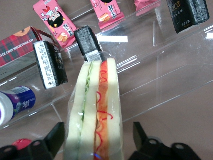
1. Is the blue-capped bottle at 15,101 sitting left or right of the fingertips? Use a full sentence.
With the gripper as reference, the blue-capped bottle at 15,101 sits to the left.
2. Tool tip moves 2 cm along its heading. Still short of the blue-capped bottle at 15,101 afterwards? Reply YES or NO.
YES
